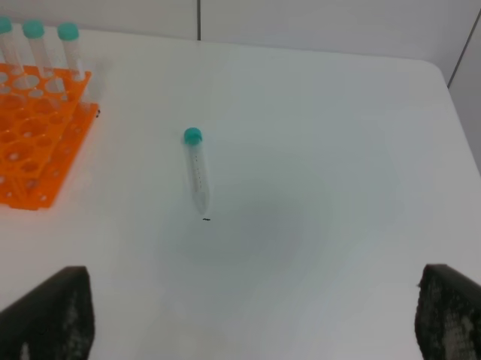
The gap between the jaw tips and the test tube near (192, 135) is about 438 mm.
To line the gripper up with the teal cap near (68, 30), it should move 168 mm left and 34 mm up.
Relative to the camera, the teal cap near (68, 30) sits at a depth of 472 mm.
